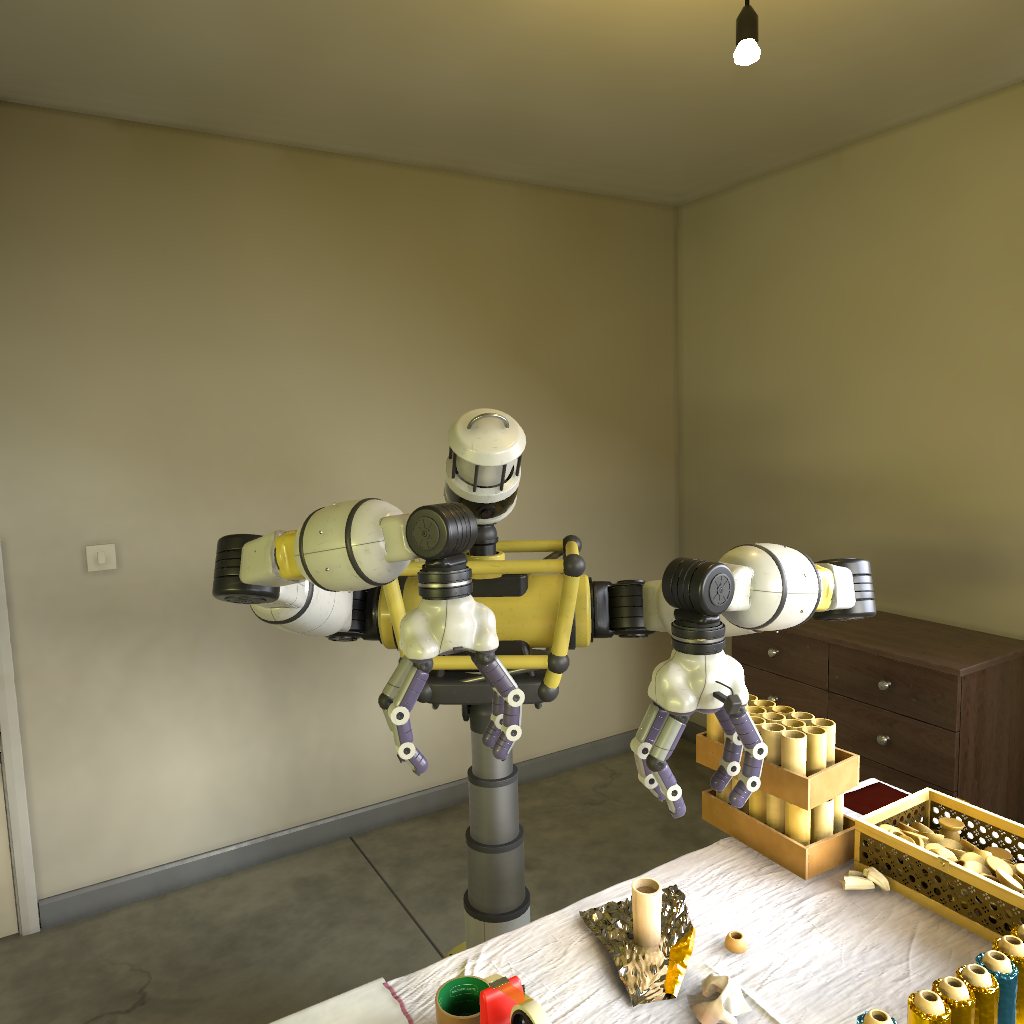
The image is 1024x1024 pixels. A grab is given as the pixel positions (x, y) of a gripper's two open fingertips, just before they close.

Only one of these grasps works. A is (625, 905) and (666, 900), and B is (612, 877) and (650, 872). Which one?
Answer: A

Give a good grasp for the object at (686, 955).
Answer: [[620, 906], [667, 917]]

